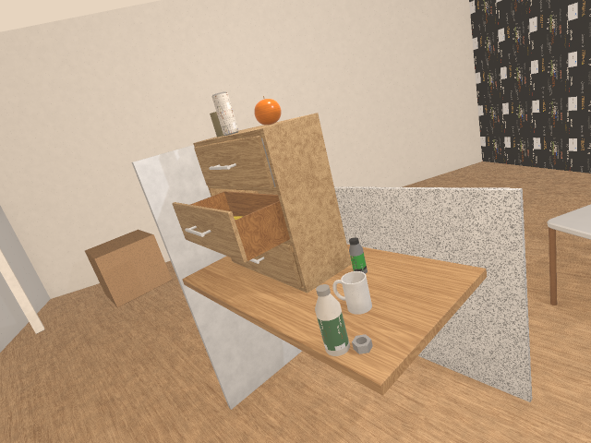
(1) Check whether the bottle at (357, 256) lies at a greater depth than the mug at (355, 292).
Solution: yes
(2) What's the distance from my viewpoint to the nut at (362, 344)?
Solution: 30.2in
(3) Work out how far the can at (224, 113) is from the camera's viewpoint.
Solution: 44.5in
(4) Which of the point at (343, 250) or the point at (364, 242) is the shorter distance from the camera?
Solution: the point at (343, 250)
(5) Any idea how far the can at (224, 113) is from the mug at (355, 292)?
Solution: 27.5in
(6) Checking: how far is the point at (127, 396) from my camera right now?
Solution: 75.6in
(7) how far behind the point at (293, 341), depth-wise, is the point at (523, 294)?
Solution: 11.2in
